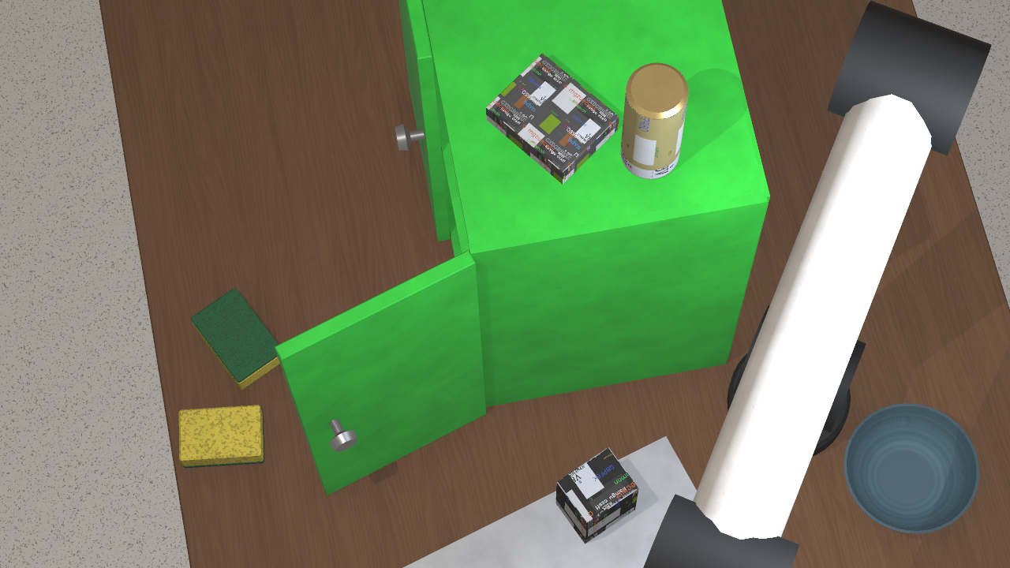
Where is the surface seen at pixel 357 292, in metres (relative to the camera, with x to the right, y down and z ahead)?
(-0.164, 0.009, 2.372)

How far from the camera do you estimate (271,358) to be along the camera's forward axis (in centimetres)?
231.3

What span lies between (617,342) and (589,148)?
0.343 meters

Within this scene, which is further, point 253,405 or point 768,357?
point 253,405

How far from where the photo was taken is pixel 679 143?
1.886m

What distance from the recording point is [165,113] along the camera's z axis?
8.049ft

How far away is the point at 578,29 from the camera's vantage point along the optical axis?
6.495ft

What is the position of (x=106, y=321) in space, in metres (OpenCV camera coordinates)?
(-0.580, 0.054, 3.110)

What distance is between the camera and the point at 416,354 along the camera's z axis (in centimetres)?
203.3

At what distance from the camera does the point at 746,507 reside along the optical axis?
169.7 cm

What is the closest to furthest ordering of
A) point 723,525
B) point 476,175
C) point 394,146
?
1. point 723,525
2. point 476,175
3. point 394,146

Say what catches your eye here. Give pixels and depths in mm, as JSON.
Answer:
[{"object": "box", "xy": [552, 118], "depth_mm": 1917}, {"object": "can", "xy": [653, 120], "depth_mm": 1805}]

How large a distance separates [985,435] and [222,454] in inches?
32.22

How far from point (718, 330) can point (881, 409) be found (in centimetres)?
20.3

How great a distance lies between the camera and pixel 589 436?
2.309 metres

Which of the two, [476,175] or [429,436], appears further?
[429,436]

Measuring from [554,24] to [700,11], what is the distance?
13.6 centimetres

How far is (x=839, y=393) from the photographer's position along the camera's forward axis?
2.153m
